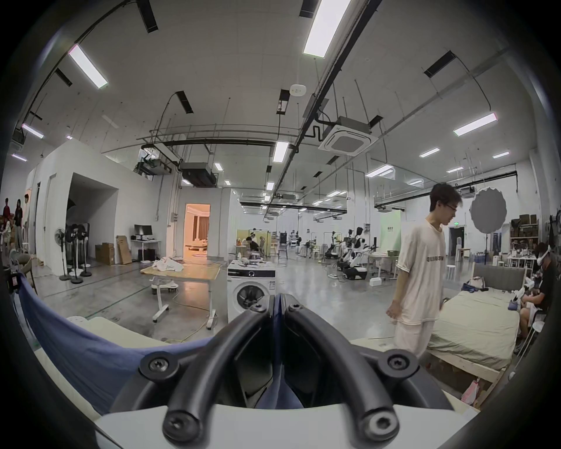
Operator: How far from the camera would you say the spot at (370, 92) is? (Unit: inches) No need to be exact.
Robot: Depth: 130 inches.
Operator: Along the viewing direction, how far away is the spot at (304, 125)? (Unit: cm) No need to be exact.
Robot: Approximately 330 centimeters.
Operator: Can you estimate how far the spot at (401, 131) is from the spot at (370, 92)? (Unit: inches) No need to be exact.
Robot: About 104 inches, straight-line.
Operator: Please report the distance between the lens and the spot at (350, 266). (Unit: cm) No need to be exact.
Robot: Maybe 459 centimeters.
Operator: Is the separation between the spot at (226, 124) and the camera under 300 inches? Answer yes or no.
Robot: yes
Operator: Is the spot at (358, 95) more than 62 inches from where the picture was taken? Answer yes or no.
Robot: yes
